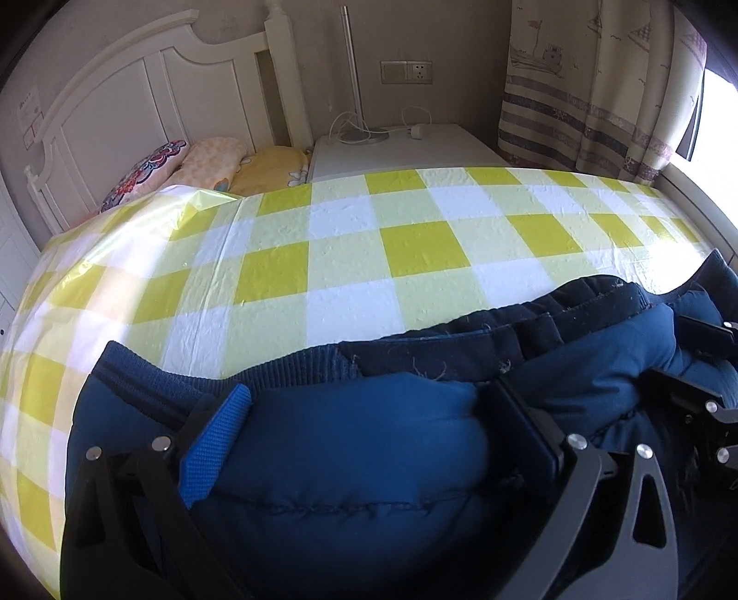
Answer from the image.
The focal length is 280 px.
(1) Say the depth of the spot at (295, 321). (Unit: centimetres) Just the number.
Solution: 18.4
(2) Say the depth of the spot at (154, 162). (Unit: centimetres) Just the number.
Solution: 56.2
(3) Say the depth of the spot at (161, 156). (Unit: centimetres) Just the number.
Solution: 58.0
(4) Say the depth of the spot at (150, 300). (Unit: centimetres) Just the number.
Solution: 20.7
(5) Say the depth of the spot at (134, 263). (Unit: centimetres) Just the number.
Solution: 21.6
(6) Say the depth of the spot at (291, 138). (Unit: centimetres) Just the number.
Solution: 82.8
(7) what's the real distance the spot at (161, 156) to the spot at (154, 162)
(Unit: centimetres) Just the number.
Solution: 3.4
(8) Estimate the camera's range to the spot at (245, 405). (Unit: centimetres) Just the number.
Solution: 10.1
